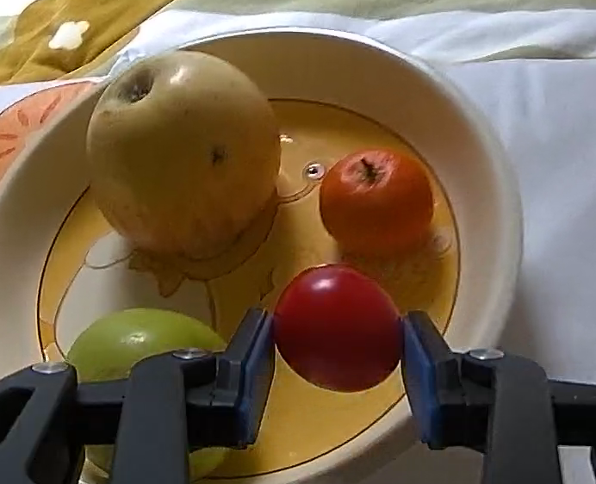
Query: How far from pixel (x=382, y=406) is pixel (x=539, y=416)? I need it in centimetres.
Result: 11.8 centimeters
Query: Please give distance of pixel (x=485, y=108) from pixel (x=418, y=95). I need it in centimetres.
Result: 4.5 centimeters
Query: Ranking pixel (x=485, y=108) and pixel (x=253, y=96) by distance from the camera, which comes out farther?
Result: pixel (x=485, y=108)
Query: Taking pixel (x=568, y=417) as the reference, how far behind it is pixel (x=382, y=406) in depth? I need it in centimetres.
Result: 10.6 centimeters
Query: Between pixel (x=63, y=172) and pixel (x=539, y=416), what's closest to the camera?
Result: pixel (x=539, y=416)
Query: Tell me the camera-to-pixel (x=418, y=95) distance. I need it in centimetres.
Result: 23.6 centimeters
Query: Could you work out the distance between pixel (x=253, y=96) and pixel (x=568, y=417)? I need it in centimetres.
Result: 16.0 centimeters
